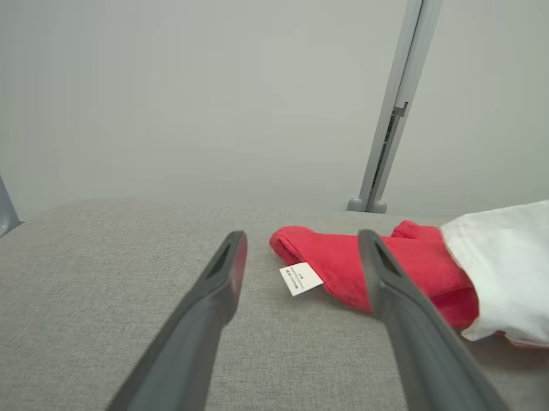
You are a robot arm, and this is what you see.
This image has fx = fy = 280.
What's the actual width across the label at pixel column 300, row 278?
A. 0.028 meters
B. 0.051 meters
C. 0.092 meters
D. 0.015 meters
A
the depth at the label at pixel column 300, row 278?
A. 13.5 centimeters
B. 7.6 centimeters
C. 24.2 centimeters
C
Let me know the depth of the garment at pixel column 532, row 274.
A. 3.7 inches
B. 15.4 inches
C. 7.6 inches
C
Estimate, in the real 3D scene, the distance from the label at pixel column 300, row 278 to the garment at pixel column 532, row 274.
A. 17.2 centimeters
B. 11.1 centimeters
A
